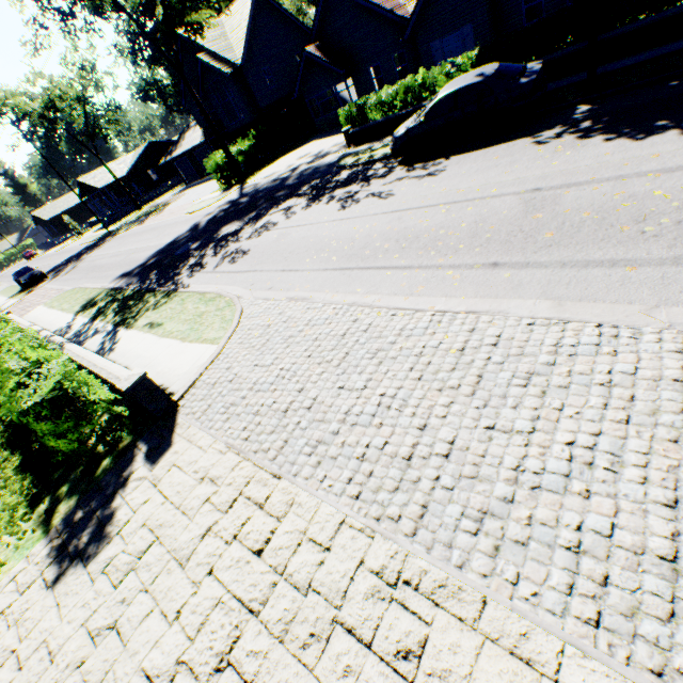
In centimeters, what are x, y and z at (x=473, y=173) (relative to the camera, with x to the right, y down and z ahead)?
(350, -447, 908)

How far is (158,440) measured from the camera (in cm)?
603

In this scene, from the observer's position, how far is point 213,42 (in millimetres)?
30281

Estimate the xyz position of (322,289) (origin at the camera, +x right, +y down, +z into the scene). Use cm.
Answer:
(-42, -115, 761)

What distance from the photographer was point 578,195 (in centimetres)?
627

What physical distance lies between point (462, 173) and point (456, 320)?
628cm

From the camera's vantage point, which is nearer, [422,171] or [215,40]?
[422,171]

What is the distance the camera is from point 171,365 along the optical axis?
7.77m

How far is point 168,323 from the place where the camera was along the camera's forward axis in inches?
387

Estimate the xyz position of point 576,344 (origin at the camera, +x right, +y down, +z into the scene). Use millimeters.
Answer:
(2737, 31, 3973)

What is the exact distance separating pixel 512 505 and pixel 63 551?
6.11 metres

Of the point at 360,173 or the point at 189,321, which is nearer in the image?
the point at 189,321

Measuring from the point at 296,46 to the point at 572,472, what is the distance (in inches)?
1714

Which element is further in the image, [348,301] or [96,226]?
[96,226]

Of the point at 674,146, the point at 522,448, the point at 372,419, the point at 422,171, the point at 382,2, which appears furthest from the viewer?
the point at 382,2

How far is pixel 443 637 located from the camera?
8.61ft

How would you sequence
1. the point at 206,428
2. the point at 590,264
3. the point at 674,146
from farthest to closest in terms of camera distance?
the point at 674,146, the point at 206,428, the point at 590,264

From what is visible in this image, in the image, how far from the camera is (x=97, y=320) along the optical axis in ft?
43.5

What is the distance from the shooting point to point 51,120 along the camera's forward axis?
41.0 meters

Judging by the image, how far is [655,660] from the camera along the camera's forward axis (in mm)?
2145

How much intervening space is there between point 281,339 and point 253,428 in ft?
6.70

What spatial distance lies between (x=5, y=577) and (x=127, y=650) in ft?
10.3

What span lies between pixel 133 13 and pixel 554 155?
230ft
